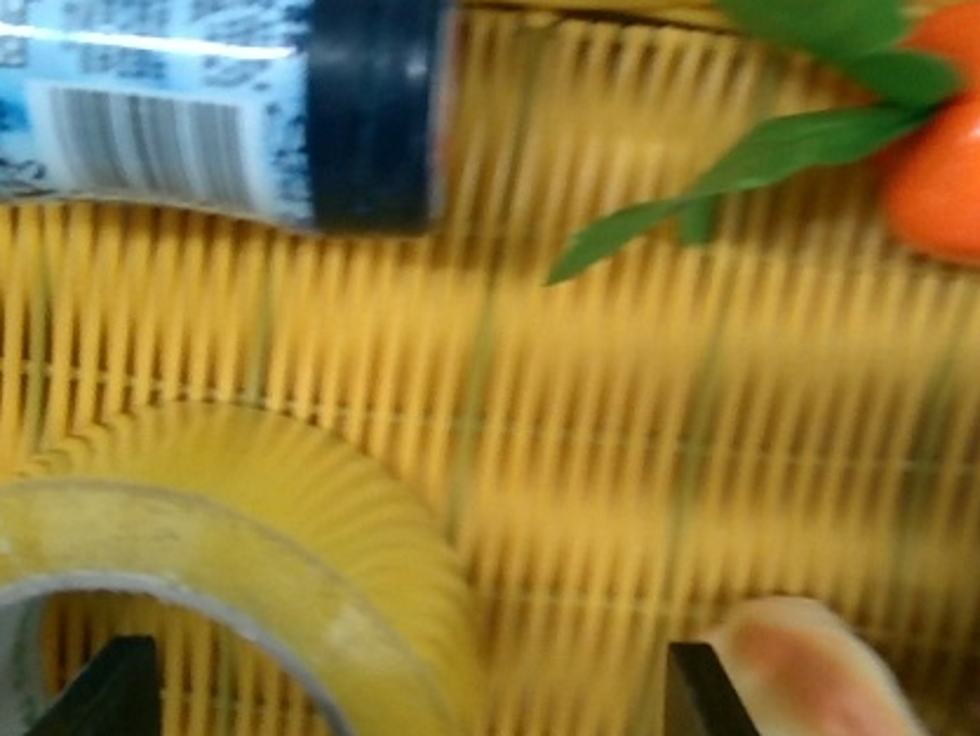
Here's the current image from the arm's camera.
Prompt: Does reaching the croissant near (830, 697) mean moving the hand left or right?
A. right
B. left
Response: A

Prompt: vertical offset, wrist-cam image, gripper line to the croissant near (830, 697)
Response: Down: 0.4 cm.

